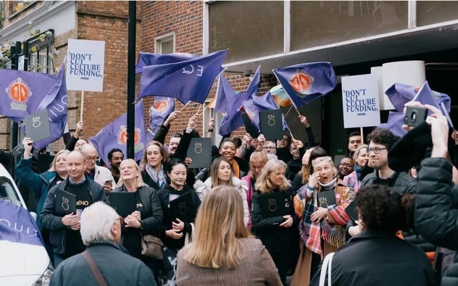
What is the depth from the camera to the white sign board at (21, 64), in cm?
1625.0
